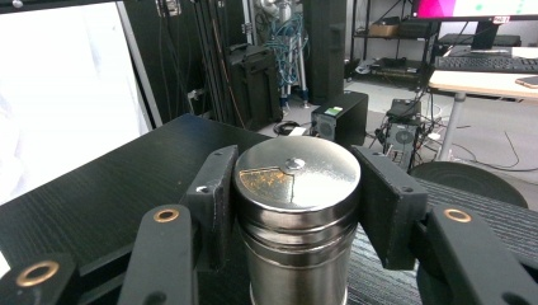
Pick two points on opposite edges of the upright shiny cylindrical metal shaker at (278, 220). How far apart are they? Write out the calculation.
Physical span ≈ 3.5 cm
Edges: (236, 220), (357, 220)
Span in pixels = 357 − 236 = 121 px
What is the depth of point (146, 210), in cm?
19.4
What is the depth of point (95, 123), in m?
1.529
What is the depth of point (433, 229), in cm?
6.3
